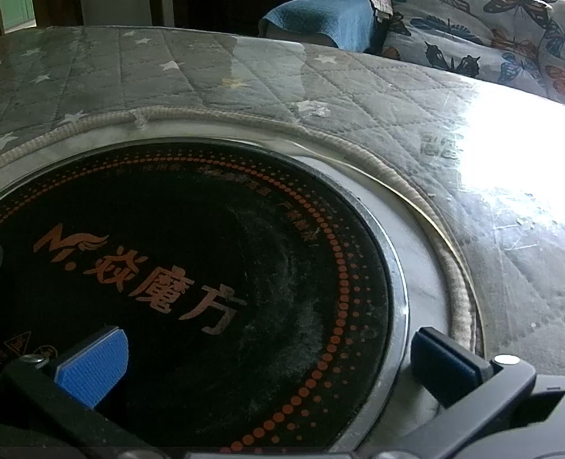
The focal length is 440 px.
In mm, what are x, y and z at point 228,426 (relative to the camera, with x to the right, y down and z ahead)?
(-17, 64, 131)

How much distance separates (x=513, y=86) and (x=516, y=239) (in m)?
1.312

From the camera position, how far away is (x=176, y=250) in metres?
0.196

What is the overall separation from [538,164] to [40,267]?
0.308 m

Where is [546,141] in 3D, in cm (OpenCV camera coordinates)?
(20.5, -6.8, 28.8)

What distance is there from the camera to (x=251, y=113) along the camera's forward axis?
29.8 centimetres

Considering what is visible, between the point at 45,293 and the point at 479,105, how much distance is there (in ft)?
1.118

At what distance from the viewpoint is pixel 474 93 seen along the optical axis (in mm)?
351

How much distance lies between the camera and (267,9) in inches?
81.41

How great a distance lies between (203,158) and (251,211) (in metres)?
0.059

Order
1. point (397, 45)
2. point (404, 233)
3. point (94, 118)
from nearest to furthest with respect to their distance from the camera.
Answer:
point (404, 233)
point (94, 118)
point (397, 45)

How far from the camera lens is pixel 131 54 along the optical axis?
417 mm

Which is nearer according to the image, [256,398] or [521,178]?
[256,398]

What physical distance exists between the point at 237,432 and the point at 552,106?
394mm

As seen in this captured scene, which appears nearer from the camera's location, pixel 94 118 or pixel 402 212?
pixel 402 212

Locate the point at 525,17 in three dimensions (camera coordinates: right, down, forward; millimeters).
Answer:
(873, -753, 1241)

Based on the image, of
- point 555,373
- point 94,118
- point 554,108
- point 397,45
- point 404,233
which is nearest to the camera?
point 555,373

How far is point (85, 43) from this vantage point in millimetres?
467

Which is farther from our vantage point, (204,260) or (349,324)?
(204,260)

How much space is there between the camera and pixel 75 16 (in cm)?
242.6

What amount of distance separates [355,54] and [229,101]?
16.8 cm

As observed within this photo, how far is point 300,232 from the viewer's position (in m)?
0.208

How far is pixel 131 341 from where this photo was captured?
157mm
